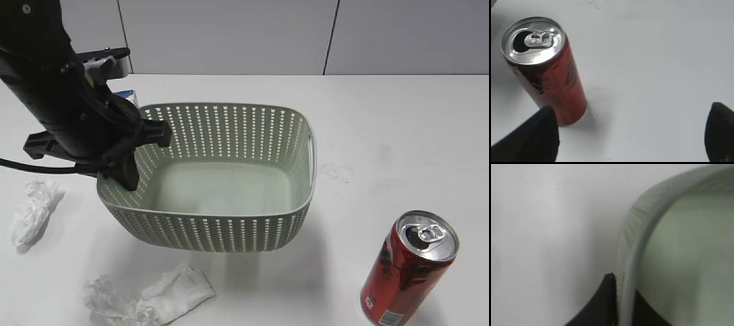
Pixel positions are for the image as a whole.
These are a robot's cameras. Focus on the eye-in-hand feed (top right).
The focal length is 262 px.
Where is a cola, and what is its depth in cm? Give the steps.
Location: (550, 73)
Endpoints: (523, 86), (572, 55)
Apparent size = sqrt((572 - 523)^2 + (86 - 55)^2) = 58 px
Actual size: about 5.3 cm
Distance = focal length * actual size / apparent size = 262 * 5.3 / 58 = 23.9 cm
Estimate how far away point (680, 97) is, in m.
0.352
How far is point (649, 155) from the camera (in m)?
0.310
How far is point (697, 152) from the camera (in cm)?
31.4
